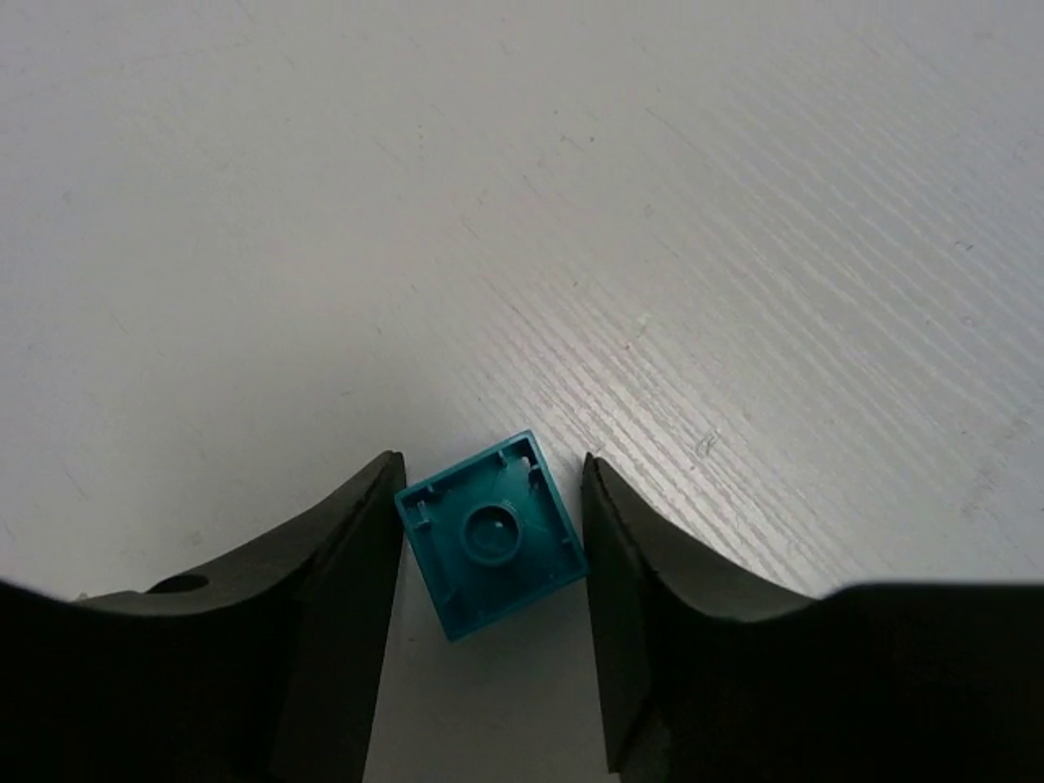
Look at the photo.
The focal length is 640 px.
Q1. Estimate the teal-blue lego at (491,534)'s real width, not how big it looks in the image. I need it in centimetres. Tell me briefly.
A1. The width of the teal-blue lego at (491,534) is 3.0 cm.

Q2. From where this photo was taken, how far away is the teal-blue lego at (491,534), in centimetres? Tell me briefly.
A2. The z-distance from the camera to the teal-blue lego at (491,534) is 12.6 cm.

